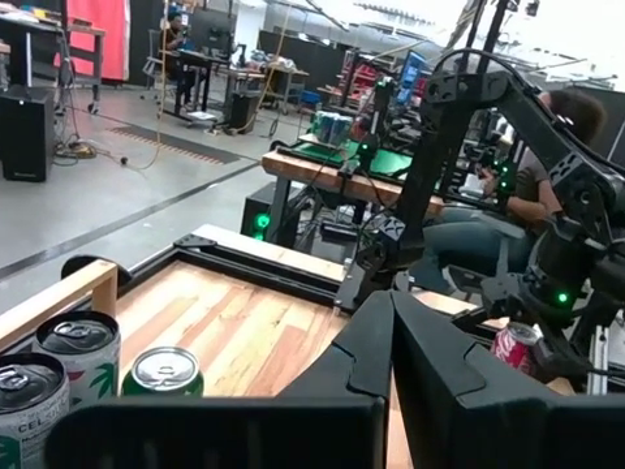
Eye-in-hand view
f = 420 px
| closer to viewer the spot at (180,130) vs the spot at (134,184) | The spot at (134,184). |
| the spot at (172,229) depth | 2.9m. |
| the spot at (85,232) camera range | 2.7m. |
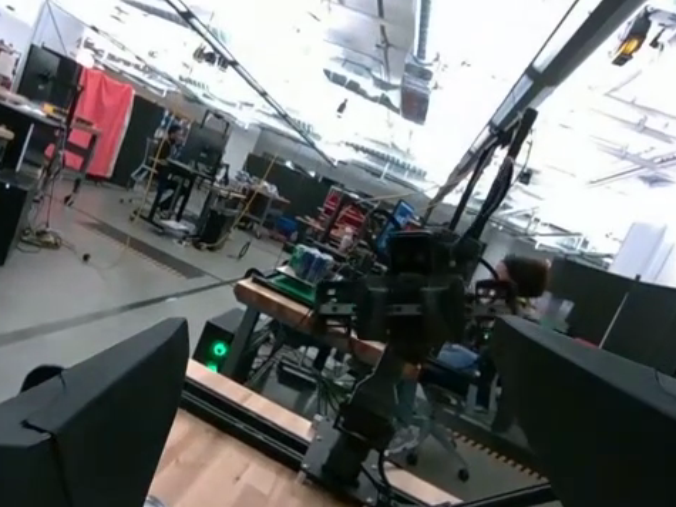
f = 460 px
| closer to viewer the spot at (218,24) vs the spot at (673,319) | The spot at (673,319). |
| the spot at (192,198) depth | 5.8m. |
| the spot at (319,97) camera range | 5.5m. |
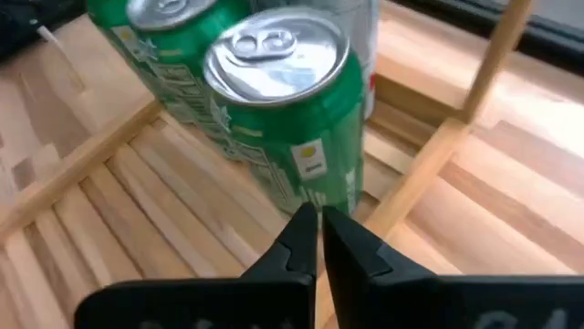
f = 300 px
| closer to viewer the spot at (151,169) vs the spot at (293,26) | The spot at (293,26). |
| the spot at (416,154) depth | 0.2m. |
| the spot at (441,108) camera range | 0.2m. |
